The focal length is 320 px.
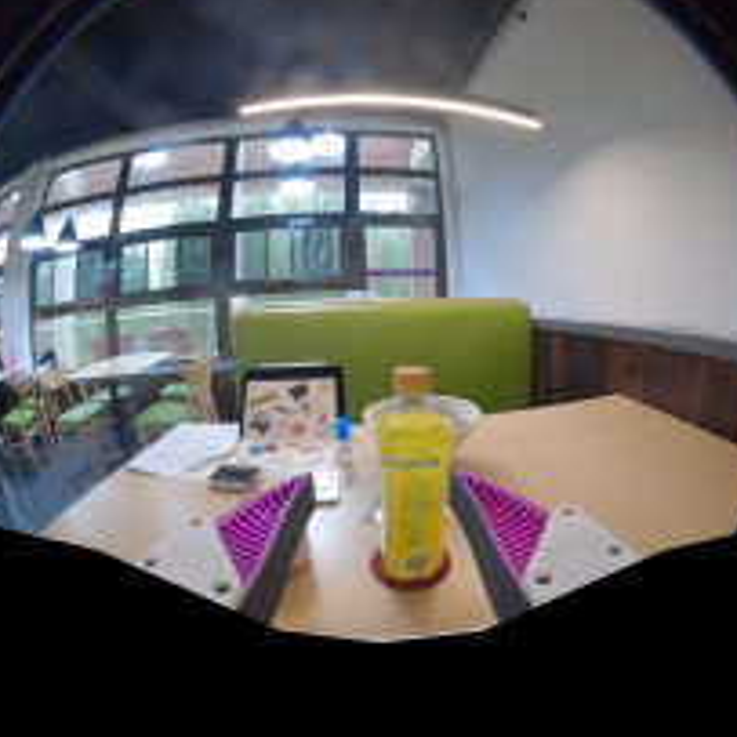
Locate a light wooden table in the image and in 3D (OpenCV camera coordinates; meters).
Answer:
(611, 459), at (0.450, 0.178, 0.442)

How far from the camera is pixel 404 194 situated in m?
2.88

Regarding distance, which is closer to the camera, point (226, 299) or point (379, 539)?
point (379, 539)

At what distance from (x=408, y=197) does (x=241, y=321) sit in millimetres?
2429

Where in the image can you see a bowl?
(441, 415)

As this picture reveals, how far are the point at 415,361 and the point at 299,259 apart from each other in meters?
2.09

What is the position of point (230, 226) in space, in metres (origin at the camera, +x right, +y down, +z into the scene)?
(-1.401, -1.394, 2.733)

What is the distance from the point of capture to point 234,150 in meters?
2.54

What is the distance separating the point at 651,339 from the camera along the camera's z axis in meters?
0.61

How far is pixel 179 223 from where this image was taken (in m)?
2.64

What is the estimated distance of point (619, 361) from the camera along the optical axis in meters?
0.77

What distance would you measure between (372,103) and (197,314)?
2703 mm

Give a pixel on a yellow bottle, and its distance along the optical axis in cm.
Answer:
(415, 495), 22.1 cm

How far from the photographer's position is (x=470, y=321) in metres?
1.27

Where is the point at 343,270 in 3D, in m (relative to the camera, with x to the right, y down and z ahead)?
(-0.252, -0.944, 2.962)

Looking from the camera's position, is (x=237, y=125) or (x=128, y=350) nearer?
(x=237, y=125)

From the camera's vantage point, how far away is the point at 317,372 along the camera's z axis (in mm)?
731

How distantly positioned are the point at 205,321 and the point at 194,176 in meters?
1.63

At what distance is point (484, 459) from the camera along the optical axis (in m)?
0.54

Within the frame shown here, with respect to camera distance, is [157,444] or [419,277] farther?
[419,277]
